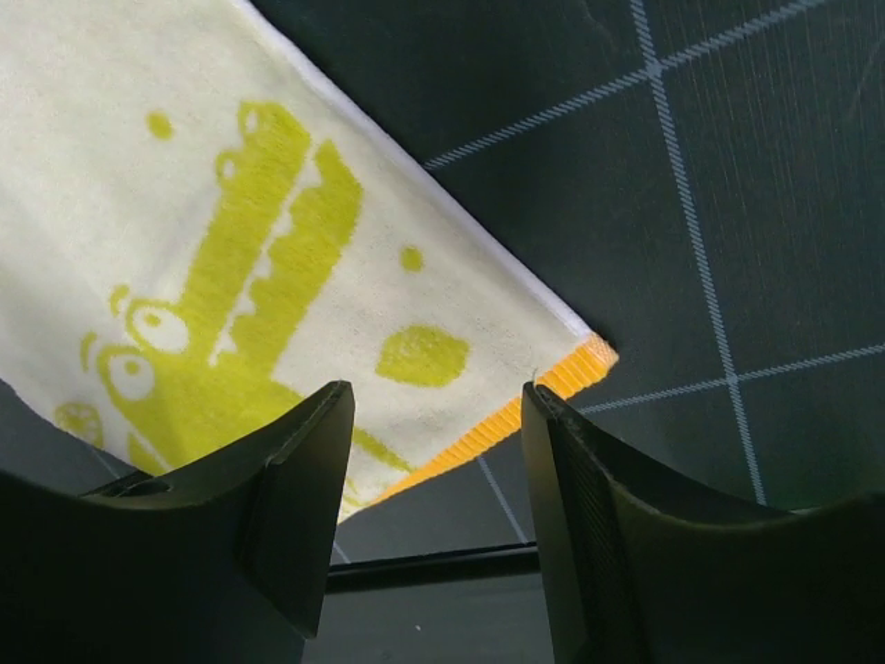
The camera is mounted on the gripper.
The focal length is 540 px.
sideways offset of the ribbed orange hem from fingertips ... 55 mm to the right
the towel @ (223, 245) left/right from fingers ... 83 mm to the left
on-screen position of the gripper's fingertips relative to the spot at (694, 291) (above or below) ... below
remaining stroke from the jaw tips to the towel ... 76 mm
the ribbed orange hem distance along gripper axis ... 36 mm
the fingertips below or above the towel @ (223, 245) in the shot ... below
